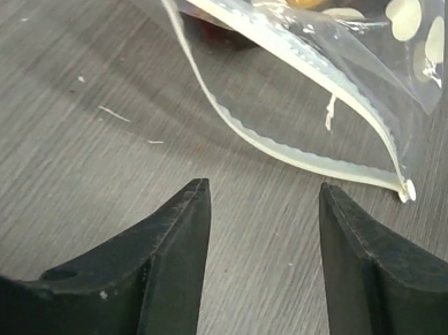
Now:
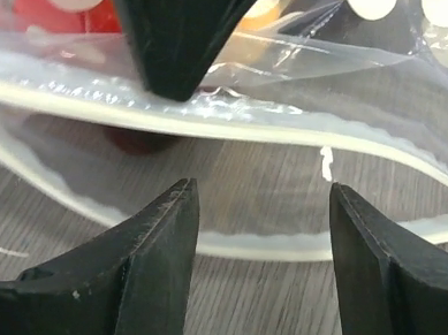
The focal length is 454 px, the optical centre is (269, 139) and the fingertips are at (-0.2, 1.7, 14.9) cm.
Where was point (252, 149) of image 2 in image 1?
[296, 76]
